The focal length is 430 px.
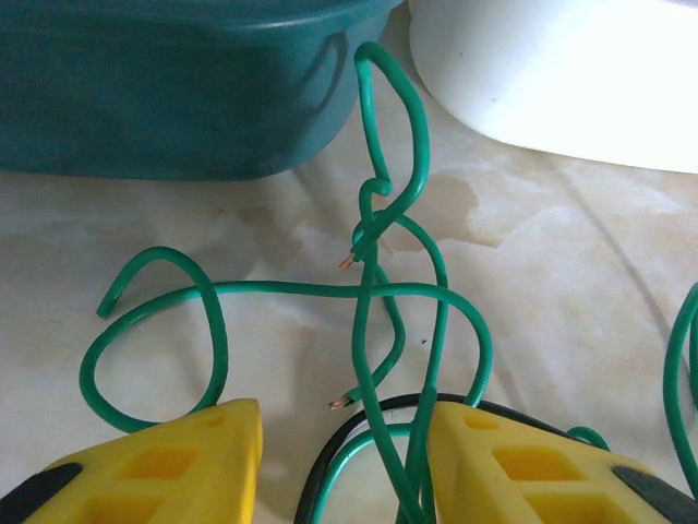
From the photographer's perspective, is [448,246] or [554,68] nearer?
[554,68]

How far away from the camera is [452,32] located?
0.121 metres

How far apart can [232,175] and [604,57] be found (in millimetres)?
97

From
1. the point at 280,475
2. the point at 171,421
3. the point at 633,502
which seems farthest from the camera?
the point at 280,475

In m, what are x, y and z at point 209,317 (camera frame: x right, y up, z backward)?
(-0.033, -0.013, -0.109)

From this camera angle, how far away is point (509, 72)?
116 mm

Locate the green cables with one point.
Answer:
(328, 289)

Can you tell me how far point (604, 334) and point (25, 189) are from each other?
0.565 ft

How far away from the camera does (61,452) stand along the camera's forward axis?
9.5 cm

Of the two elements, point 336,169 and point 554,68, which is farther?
point 336,169

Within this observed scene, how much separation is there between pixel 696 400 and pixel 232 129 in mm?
149

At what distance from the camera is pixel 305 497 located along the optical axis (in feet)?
0.323

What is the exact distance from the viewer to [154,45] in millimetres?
70

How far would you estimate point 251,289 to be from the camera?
0.379 feet

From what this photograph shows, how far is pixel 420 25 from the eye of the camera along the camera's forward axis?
13.6 centimetres

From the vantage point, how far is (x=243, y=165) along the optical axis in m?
0.114

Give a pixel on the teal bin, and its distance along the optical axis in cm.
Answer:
(164, 99), 8.4 cm

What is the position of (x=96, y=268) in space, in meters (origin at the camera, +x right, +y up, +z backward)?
(-0.065, -0.001, -0.112)
